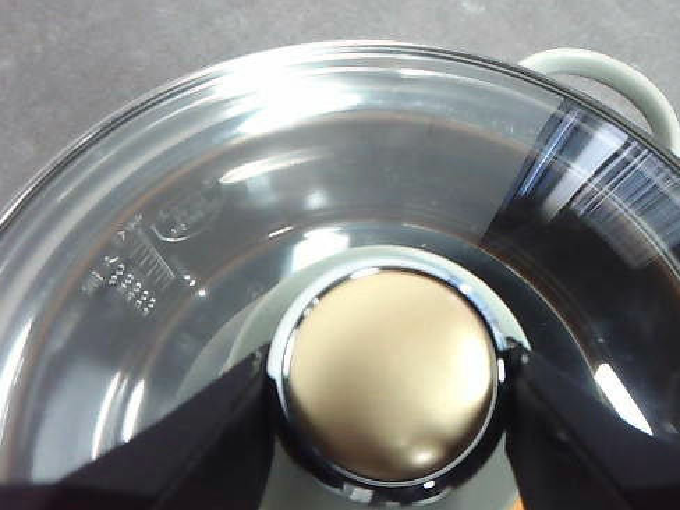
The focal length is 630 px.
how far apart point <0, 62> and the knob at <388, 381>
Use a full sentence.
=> The direct distance between point <0, 62> and the knob at <388, 381> works out to 37 cm.
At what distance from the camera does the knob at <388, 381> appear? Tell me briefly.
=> The scene depth at the knob at <388, 381> is 11 cm.
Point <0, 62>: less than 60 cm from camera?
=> Yes.
